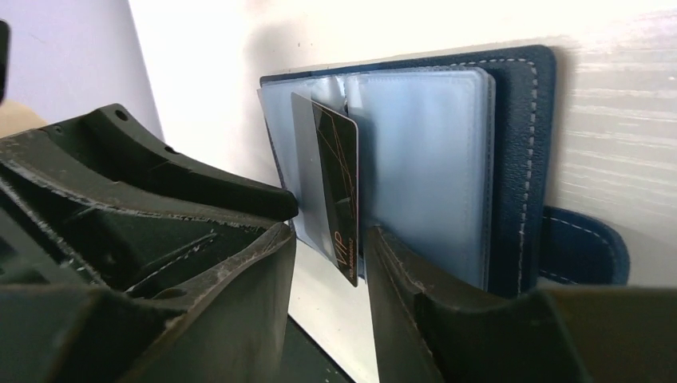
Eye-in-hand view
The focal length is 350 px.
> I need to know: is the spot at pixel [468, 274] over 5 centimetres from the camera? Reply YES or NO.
YES.
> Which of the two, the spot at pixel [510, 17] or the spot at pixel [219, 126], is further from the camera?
The spot at pixel [219, 126].
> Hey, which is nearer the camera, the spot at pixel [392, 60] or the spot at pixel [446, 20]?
The spot at pixel [446, 20].
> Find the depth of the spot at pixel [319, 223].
18.1 centimetres.
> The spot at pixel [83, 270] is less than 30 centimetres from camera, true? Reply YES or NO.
YES.
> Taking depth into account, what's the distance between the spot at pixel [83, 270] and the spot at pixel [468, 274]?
15.5 centimetres.
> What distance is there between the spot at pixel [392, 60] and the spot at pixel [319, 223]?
9.1 centimetres.
